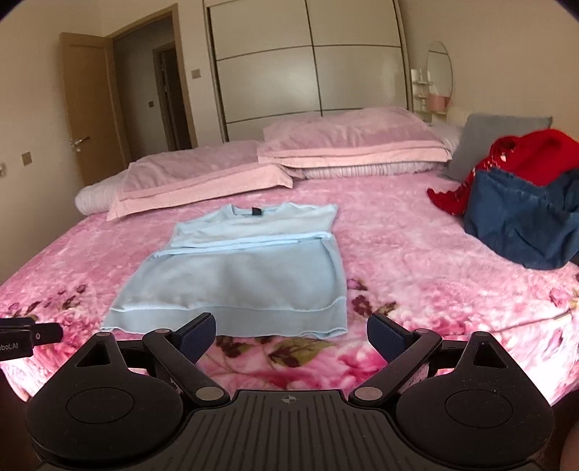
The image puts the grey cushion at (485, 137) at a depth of 73.8 cm.
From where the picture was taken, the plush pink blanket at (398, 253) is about 50.5 cm away.
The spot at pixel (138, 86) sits 283.8 cm from the camera.
